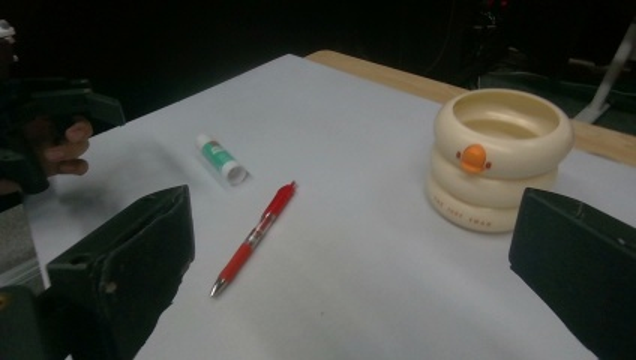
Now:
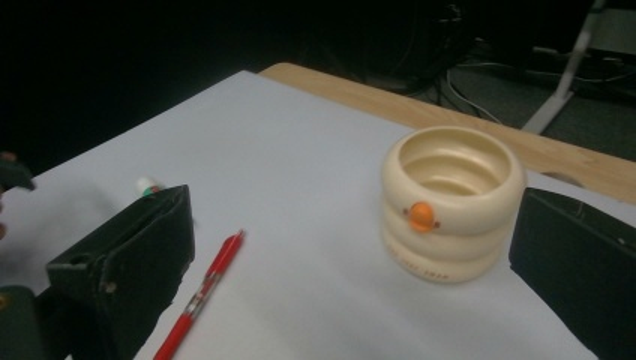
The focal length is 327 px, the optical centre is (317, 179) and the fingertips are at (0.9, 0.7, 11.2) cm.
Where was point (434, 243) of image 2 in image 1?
[481, 187]
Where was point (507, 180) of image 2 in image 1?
[556, 130]
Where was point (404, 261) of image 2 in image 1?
[449, 210]
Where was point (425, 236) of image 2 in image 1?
[473, 180]
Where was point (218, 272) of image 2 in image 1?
[273, 213]
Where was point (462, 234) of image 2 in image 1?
[511, 178]
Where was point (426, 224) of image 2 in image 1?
[478, 165]
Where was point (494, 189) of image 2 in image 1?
[544, 136]
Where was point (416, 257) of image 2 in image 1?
[461, 204]
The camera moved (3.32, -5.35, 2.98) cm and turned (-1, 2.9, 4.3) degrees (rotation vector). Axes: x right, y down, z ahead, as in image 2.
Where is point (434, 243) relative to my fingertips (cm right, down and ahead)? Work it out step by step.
Same point in image 1: (481, 187)
Lens distortion: small
Without the rotation = (481, 187) rotated by (1, -2.9, -4.3) degrees = (461, 170)
Disparity in y = 170 - 243 = -73 px
Pixels from centre = 170 - 179 = -9 px
Depth = (focal length * move down - pixels from centre * move ahead) / disparity = (327 * (-5.35) - (-9) * 2.98) / (-73) = (-1749.45 - (-26.82)) / (-73) = -1722.63 / (-73) = 23.6 cm
Right of the camera = (x - centre x) * depth / focal length = (434 - 317) * 23.6 / 327 = 8.4 cm
Down from the camera = (y - centre y) * depth / focal length = (243 - 179) * 23.6 / 327 = 4.6 cm
From the fingertips = (right, down, depth) - fingertips = (8.4, 4.6, 23.6) - (0.9, 0.7, 11.2) = (7.5, 3.9, 12.4) cm
Between the fingers? no
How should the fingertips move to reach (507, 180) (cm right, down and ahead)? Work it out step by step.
Same point in image 1: (556, 130)
Lens distortion: small
Without the rotation = (556, 130) rotated by (1, -2.9, -4.3) degrees = (528, 109)
Disparity in y = 109 - 180 = -71 px
Pixels from centre = 109 - 179 = -70 px
Depth = (focal length * move down - pixels from centre * move ahead) / disparity = (327 * (-5.35) - (-70) * 2.98) / (-71) = (-1749.45 - (-208.6)) / (-71) = -1540.85 / (-71) = 21.7 cm
Right of the camera = (x - centre x) * depth / focal length = (507 - 317) * 21.7 / 327 = 12.6 cm
Down from the camera = (y - centre y) * depth / focal length = (180 - 179) * 21.7 / 327 = 0.1 cm
From the fingertips = (right, down, depth) - fingertips = (12.6, 0.1, 21.7) - (0.9, 0.7, 11.2) = (11.7, -0.6, 10.5) cm
Between the fingers? no
